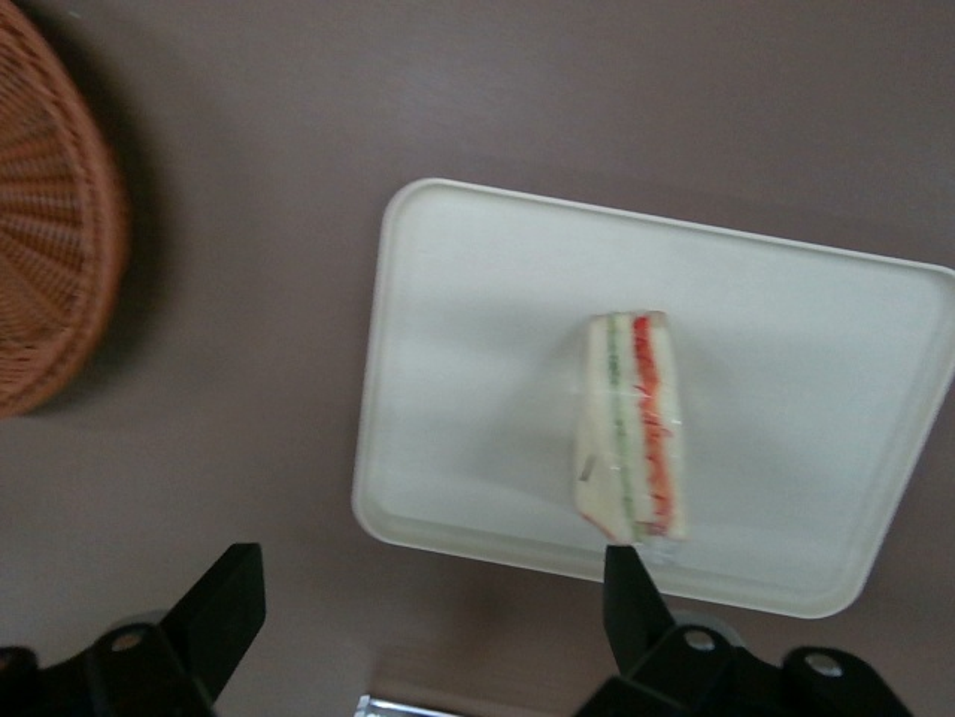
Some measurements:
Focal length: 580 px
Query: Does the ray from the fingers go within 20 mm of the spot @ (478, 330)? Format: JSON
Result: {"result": false}
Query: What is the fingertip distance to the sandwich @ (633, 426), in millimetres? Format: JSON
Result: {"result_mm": 221}
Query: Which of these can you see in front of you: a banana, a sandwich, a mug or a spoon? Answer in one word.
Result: Sandwich
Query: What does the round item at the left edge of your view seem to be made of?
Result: It seems to be made of woven wicker or a similar material.
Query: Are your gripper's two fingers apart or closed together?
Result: Open, wide apart
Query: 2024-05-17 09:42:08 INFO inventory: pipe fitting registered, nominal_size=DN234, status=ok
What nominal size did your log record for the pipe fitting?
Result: DN234
